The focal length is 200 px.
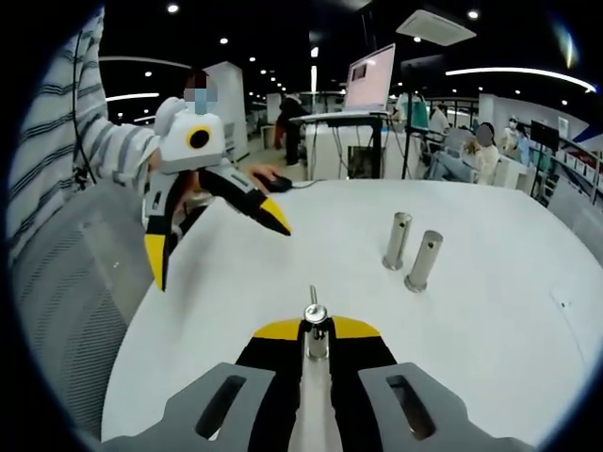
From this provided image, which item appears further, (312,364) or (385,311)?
(385,311)

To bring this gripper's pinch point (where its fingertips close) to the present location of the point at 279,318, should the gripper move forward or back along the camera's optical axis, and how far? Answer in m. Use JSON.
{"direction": "forward", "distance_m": 0.043}

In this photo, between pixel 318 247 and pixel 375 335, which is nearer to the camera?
pixel 375 335

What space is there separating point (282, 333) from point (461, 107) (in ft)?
20.354

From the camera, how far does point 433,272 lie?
0.203 metres

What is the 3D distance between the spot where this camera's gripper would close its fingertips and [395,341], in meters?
0.076

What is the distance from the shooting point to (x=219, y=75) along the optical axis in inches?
120.86

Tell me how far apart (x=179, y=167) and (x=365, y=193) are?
13.67 inches

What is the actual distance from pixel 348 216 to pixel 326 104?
17.819ft

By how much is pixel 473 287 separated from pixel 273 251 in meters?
0.258

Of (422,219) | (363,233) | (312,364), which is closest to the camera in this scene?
(312,364)

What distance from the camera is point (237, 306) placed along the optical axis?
0.180 m

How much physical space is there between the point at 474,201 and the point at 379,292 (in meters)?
0.419

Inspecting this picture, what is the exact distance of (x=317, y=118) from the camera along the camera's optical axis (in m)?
0.461

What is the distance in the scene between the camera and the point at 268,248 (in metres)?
0.262

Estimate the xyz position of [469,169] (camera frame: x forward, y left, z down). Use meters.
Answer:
(1.407, -1.517, -0.579)

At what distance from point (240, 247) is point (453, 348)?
280 mm

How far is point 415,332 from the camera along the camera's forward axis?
14.3 centimetres

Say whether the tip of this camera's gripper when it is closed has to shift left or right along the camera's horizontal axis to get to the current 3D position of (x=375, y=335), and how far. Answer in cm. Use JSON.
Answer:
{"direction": "right", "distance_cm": 2.6}

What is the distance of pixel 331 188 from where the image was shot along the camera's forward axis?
0.436m

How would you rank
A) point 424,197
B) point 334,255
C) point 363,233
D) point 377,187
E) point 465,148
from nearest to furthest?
point 334,255 < point 363,233 < point 424,197 < point 377,187 < point 465,148

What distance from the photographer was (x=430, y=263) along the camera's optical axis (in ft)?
0.541

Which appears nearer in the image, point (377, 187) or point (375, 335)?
point (375, 335)

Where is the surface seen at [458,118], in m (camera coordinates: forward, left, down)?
(3.617, -3.930, -3.003)

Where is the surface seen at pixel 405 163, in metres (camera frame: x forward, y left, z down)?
(1.674, -0.893, -0.636)

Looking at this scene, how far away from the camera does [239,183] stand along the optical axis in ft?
0.728

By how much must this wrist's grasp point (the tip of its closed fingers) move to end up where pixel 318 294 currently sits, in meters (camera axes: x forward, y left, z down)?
(0.067, -0.003, 0.002)
